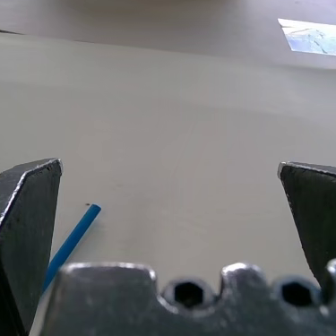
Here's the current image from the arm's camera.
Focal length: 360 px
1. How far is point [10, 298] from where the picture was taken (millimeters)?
62
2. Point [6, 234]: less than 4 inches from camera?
Yes
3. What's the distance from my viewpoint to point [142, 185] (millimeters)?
193
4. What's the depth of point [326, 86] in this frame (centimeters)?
29.5
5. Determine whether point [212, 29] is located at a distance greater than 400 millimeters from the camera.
No
